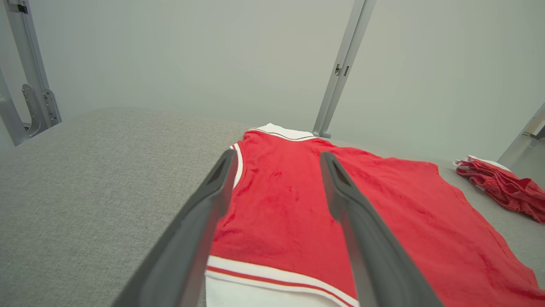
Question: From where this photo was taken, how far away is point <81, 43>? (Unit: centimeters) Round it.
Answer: 60 cm

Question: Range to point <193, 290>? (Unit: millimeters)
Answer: 61 mm

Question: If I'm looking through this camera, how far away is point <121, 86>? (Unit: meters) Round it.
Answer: 0.68 m

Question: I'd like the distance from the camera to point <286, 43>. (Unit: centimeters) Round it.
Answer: 64 cm

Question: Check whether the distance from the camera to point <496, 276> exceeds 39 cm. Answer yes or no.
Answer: no

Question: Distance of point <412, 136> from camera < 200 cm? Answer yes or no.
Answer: yes

